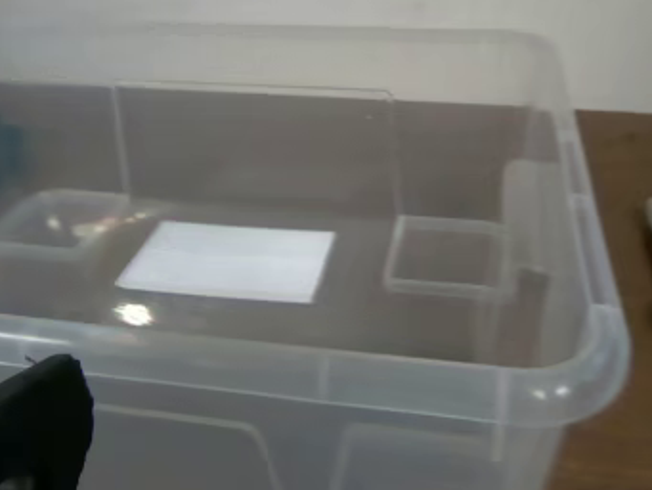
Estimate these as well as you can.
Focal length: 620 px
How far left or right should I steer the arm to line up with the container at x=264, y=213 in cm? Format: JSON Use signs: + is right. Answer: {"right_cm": -8.8}
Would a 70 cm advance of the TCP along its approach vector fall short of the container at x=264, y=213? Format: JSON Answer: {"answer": false}
